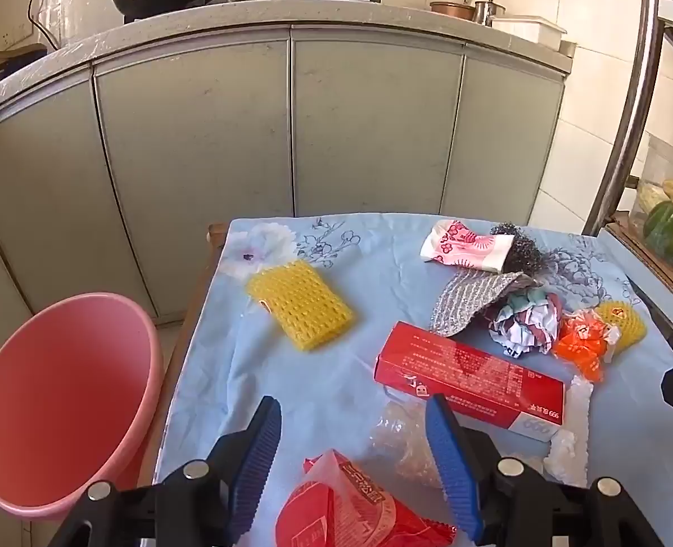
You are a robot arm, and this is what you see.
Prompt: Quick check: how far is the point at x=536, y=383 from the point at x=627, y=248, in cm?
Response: 34.0

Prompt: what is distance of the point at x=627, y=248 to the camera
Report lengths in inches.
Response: 14.4

